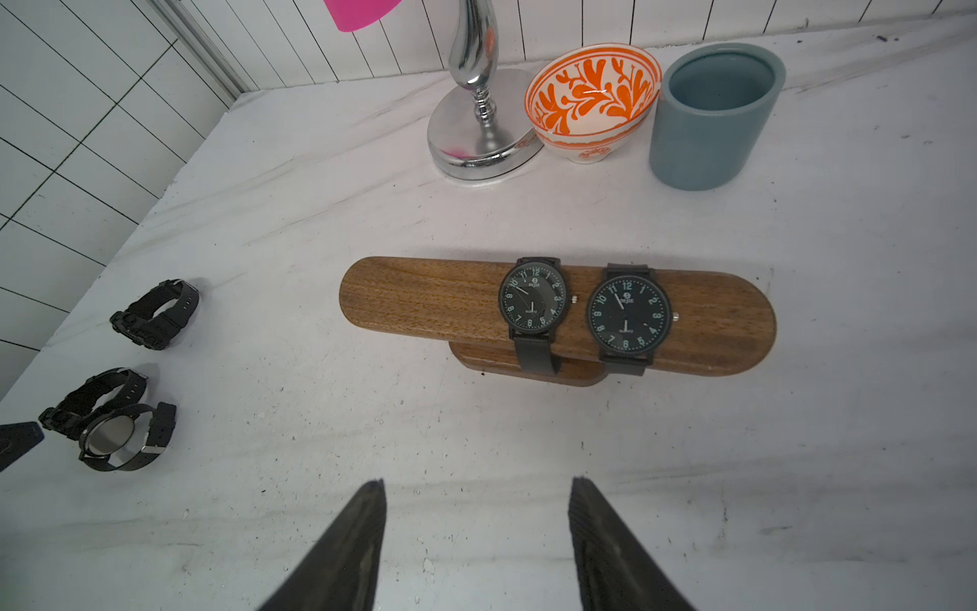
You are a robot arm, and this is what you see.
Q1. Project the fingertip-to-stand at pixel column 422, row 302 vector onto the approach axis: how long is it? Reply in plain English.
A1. 13.9 cm in the pointing direction.

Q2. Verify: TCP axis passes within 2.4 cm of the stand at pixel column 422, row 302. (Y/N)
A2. N

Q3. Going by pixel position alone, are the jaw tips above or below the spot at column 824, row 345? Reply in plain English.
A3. In the photo, the jaw tips are below the spot at column 824, row 345.

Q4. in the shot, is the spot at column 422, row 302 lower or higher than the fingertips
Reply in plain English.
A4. In the shot, the spot at column 422, row 302 appears higher than the fingertips.

